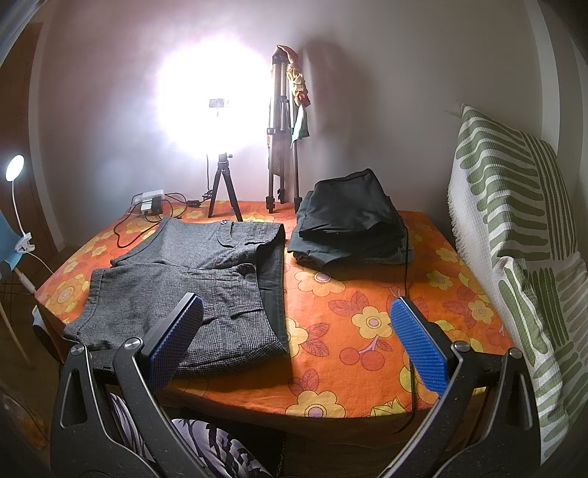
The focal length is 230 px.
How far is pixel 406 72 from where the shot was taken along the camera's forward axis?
494 mm

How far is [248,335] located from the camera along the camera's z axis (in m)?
0.288

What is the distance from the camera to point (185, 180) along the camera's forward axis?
2.486ft

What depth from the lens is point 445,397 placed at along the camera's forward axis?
4.3 cm

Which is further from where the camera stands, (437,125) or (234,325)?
(437,125)

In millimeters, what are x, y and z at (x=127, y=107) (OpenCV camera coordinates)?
(-671, -511, 615)

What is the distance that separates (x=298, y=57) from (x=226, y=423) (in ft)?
2.780

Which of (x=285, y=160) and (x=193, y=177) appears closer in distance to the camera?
(x=285, y=160)

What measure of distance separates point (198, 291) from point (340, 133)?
0.574m

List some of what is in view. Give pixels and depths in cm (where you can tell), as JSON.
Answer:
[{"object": "green striped cushion", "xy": [515, 228]}, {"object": "taller tripod", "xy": [283, 147], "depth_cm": 62.1}]

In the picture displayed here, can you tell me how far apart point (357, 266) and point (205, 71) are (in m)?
0.734

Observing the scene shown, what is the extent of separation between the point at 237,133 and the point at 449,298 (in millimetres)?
730

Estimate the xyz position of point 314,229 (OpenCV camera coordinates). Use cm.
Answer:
(4.0, -1.1, 45.4)

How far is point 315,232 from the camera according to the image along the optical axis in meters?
0.459

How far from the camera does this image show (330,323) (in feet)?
1.107

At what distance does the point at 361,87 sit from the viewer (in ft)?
1.796

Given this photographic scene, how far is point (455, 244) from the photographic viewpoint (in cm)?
54.9

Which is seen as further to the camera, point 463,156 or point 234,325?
point 463,156
